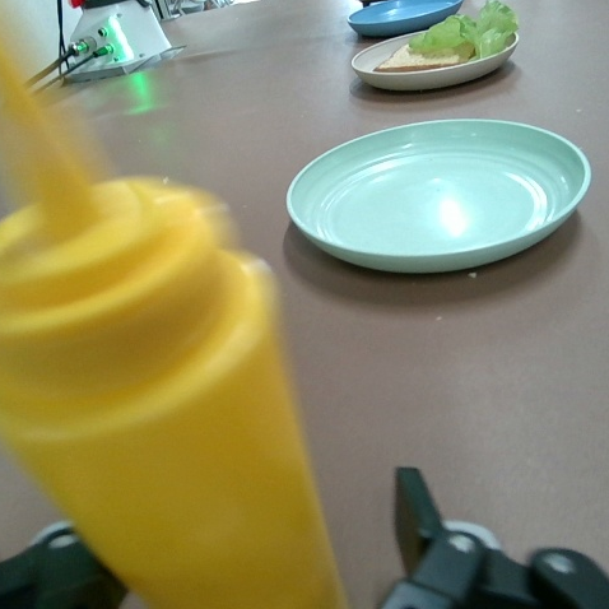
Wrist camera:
Q1. Which half of the picture would contain the part of the green plate at (x=437, y=195), right or left, after a flip that keeps the left and right edges where they are?
A1. right

Q2. One statement says the green plate at (x=437, y=195) is right of the image centre; another says it is left. Which should be accepted, the second or the first?
A2. the first

Q3. Is the yellow bottle at (x=129, y=373) most distant from the right or left edge of the photo?
A3. right

Q4. Where would you grab the yellow bottle at (x=129, y=373), its left or right side, to pull it out toward the nearest side edge of the image?
A4. left

